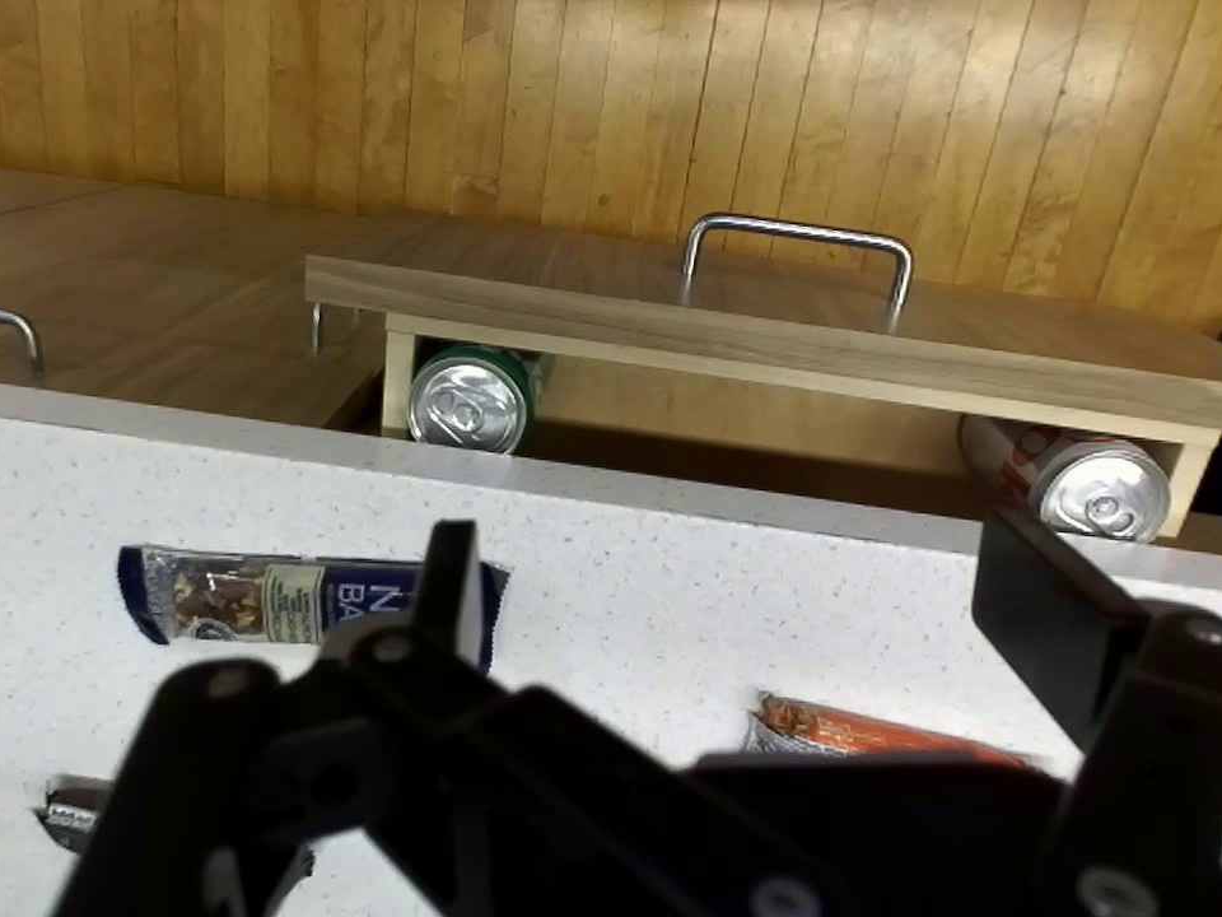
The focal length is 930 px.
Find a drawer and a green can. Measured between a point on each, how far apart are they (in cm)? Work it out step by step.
Drawer: pixel (749, 339), depth ≈ 38.9 cm
Green can: pixel (469, 406), depth ≈ 41.0 cm
Difference in the image plane ≈ 12.2 cm
Depth difference = 41.0 - 38.9 = 2.1 cm
Straight-line distance = √(difference in the image plane² + depth difference²) = √(12.2² + 2.1²) = 12.4 cm
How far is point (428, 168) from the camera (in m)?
1.155
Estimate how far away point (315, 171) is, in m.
1.164
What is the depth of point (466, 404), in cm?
41.0
